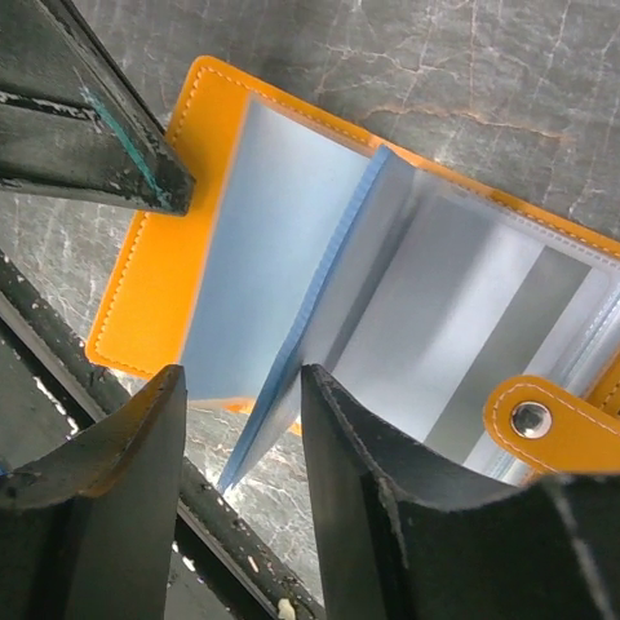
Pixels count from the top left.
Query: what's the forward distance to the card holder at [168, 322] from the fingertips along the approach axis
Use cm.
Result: 3.4 centimeters.
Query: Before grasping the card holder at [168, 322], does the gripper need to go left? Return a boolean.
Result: True
